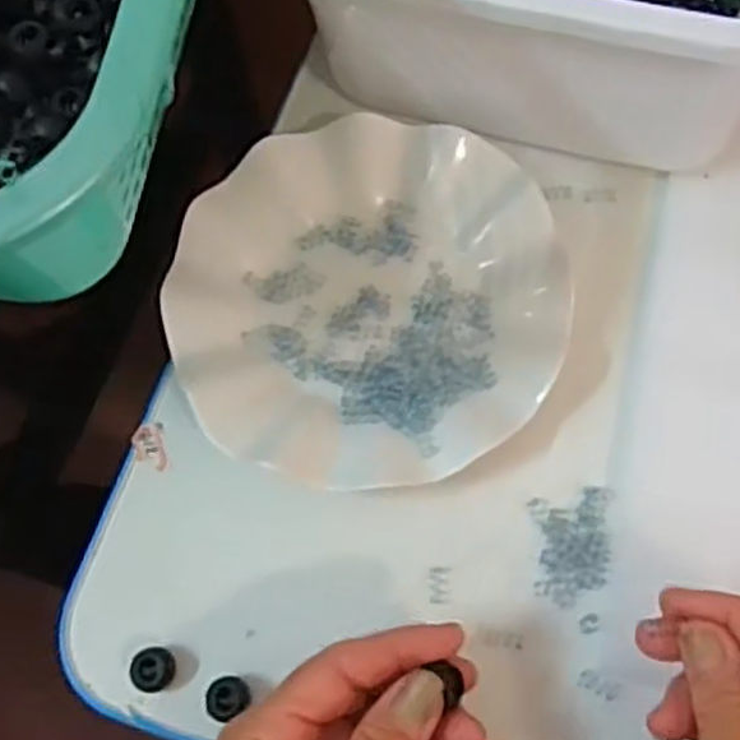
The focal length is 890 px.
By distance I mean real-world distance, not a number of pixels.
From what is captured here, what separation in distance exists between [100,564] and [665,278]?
0.293 metres

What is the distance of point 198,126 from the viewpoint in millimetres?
632

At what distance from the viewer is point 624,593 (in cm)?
37.4

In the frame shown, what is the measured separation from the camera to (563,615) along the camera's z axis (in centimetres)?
37.5

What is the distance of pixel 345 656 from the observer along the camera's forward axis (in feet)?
1.078

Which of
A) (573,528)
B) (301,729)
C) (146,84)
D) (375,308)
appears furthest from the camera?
(375,308)

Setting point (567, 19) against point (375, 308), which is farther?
point (375, 308)

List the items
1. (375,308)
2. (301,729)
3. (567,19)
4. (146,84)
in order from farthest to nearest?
(375,308) → (567,19) → (301,729) → (146,84)

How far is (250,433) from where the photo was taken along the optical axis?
395 millimetres

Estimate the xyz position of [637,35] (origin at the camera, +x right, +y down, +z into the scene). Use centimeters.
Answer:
(10.6, -13.3, 34.7)

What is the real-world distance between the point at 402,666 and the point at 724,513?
6.35 inches

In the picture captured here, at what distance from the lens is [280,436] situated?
0.396 metres

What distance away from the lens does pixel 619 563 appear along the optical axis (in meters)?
0.380

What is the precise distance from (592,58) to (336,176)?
137 mm

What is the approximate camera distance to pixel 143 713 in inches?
14.83

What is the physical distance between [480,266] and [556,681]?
0.192m

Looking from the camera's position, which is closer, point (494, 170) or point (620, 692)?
point (620, 692)

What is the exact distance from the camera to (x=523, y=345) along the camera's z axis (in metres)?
0.408

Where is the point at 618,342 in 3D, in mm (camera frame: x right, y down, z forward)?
(120, -13, 422)

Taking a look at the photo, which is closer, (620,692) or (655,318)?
(620,692)

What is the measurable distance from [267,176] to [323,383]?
109 mm

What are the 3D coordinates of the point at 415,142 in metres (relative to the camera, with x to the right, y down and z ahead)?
(0.023, -0.114, 0.445)

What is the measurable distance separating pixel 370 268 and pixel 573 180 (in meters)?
0.116
